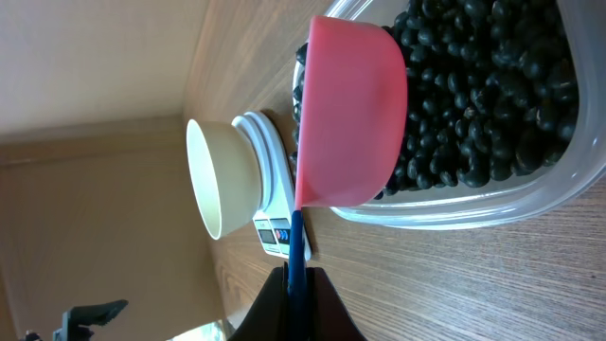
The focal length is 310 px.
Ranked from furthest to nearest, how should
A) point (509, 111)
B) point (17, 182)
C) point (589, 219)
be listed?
point (17, 182)
point (589, 219)
point (509, 111)

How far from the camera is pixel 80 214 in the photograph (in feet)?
3.220

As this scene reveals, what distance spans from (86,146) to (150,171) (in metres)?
0.211

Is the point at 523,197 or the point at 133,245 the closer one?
the point at 523,197

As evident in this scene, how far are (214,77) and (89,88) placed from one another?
0.390 m

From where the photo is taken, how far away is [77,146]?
100.4 centimetres

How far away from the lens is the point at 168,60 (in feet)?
2.445

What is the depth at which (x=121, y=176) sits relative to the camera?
1.044 metres

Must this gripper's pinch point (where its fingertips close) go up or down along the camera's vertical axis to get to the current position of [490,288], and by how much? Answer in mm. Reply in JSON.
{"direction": "down", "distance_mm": 40}

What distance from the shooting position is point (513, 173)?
0.124 meters

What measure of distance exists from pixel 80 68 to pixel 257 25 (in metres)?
0.511

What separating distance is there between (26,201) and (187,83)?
616 millimetres

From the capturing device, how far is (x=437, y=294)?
232 mm

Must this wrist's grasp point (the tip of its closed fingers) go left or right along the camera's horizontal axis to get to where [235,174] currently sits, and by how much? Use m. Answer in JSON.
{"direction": "left", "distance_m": 0.077}

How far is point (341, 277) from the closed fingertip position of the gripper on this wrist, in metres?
0.276

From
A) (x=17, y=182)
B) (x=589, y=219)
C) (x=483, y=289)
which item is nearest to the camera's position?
(x=589, y=219)

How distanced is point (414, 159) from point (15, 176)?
3.947 feet

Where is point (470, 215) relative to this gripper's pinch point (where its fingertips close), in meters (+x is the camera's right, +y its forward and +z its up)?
(0.064, 0.020, 0.018)

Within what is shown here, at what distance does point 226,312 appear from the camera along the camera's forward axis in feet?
3.573

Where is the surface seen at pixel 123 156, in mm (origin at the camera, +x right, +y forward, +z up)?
(-610, 1056, 46)

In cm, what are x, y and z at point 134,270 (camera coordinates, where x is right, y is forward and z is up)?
(-55.4, 102.4, -33.8)

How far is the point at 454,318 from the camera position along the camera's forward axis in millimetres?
223

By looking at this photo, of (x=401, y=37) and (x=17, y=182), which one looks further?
(x=17, y=182)

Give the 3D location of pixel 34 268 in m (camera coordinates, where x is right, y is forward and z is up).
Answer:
(-0.800, 0.917, -0.297)

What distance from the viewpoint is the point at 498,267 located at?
18.6 cm

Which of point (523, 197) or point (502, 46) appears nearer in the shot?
point (523, 197)

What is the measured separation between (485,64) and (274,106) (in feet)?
1.008
